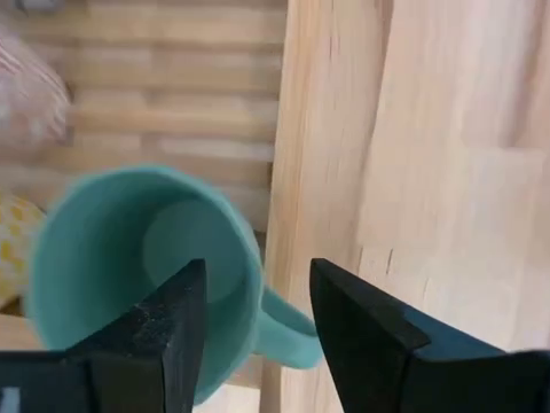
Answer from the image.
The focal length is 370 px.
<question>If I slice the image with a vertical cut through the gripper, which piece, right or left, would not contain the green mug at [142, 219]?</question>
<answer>Right.</answer>
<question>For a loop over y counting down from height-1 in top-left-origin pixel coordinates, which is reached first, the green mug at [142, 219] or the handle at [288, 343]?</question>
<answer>The handle.</answer>
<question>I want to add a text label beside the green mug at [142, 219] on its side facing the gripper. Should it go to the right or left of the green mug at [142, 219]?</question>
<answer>Right.</answer>
